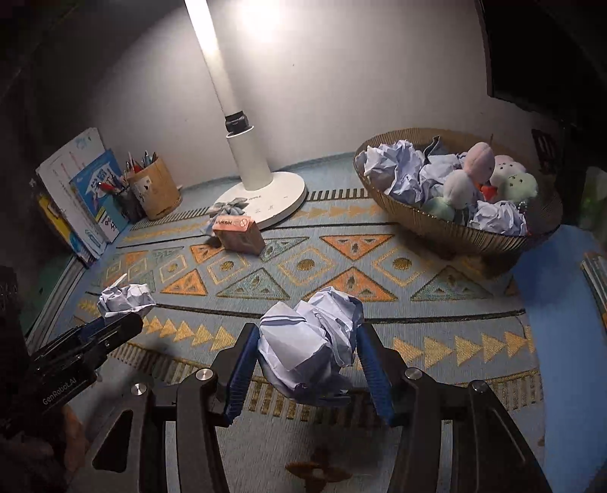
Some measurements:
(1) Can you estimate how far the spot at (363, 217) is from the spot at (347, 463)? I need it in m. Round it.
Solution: 0.26 metres
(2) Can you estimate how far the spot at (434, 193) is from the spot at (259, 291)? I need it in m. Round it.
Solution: 0.21 metres
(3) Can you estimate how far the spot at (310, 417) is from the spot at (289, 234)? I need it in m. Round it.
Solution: 0.21 metres
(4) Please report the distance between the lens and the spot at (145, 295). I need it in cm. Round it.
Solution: 17 centimetres
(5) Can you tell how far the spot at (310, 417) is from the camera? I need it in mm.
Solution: 145 millimetres
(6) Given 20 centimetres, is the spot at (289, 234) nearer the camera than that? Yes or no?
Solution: no
